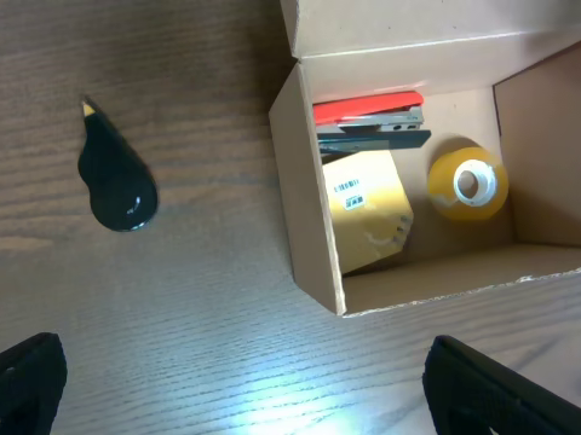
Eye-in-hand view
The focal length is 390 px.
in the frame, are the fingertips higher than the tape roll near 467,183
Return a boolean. false
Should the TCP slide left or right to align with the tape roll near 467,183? right
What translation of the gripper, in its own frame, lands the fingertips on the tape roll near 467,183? right: 0.175 meters, then down: 0.036 meters, then forward: 0.213 meters
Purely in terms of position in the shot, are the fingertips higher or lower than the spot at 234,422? higher
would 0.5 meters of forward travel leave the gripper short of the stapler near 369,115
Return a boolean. false
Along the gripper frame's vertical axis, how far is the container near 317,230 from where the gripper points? down: 0.028 meters
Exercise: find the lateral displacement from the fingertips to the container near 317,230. right: 0.042 meters
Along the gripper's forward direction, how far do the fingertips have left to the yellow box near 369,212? 0.192 meters
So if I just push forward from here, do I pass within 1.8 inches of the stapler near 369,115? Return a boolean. false
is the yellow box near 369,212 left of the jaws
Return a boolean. false
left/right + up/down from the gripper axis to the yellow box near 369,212 right: 0.095 meters, then down: 0.051 meters
